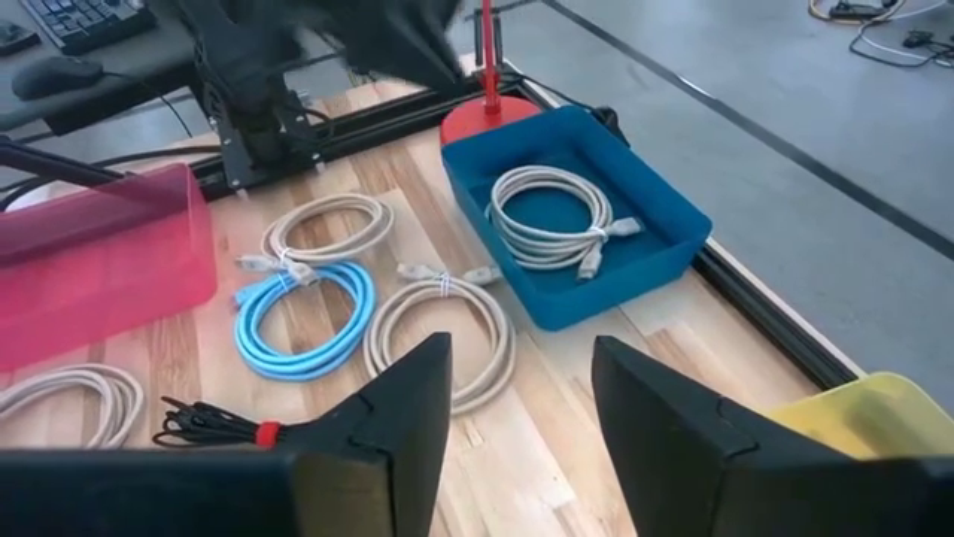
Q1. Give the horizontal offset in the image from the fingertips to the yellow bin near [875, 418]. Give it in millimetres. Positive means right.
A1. 284

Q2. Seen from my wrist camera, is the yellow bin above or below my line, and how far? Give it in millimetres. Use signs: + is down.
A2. 170

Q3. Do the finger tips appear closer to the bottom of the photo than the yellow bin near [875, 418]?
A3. no

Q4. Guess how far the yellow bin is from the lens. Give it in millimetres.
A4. 354

